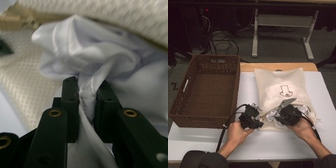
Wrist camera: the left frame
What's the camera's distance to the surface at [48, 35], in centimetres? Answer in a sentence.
In camera coordinates, the surface at [48, 35] has a depth of 9.4 centimetres.
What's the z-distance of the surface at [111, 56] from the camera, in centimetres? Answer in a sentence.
Along the camera's viewing axis, the surface at [111, 56] is 8.8 centimetres out.
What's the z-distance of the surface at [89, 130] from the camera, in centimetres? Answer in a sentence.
The camera is separated from the surface at [89, 130] by 7.6 centimetres.
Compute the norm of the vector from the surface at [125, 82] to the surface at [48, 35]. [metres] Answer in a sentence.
Taking depth into account, the surface at [125, 82] and the surface at [48, 35] are 0.055 metres apart.
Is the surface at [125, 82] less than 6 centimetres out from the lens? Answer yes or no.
no
